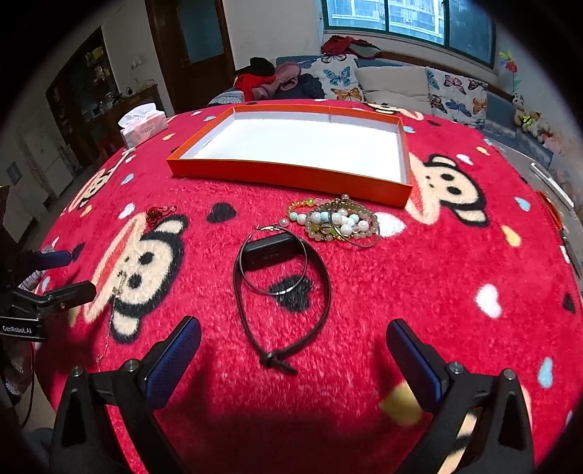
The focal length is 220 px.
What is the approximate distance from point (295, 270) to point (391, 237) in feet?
0.291

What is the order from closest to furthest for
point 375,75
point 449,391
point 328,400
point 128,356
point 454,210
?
point 449,391 → point 328,400 → point 128,356 → point 454,210 → point 375,75

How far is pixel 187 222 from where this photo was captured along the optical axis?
213 millimetres

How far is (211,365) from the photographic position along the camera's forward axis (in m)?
0.127

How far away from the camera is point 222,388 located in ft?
0.386

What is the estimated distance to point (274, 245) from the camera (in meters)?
0.164

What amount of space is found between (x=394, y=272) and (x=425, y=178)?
0.150m

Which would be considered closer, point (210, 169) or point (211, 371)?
point (211, 371)

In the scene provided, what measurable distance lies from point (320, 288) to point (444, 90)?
1902mm

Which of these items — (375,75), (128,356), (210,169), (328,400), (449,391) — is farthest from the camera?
(375,75)

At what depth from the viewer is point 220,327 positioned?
14.4cm

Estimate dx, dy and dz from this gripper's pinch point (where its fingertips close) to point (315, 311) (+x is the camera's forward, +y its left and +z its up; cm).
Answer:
(1.8, -1.5, -0.4)

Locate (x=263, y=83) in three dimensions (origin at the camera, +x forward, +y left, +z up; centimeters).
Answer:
(118.8, 19.2, 113.2)

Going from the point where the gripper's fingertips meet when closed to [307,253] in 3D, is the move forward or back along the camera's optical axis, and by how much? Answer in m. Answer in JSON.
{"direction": "forward", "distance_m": 0.044}

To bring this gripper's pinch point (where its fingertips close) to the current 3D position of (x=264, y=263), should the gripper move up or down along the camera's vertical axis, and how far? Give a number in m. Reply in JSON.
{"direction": "up", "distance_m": 0.027}

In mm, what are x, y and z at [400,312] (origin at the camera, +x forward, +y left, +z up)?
(138, -75, -42)

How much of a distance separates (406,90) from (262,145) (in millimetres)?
1658

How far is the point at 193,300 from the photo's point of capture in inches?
6.21

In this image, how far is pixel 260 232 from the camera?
7.78 inches

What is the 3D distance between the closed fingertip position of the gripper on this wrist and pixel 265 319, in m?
0.027

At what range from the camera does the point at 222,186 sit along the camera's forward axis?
0.807 feet

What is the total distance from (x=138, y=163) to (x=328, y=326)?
17.62 inches

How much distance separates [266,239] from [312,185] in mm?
88

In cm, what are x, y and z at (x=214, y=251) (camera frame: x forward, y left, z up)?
(18.6, 6.7, 0.1)

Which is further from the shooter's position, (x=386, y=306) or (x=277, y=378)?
(x=386, y=306)

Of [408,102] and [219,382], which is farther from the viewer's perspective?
[408,102]

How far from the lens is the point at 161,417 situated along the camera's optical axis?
0.336 ft
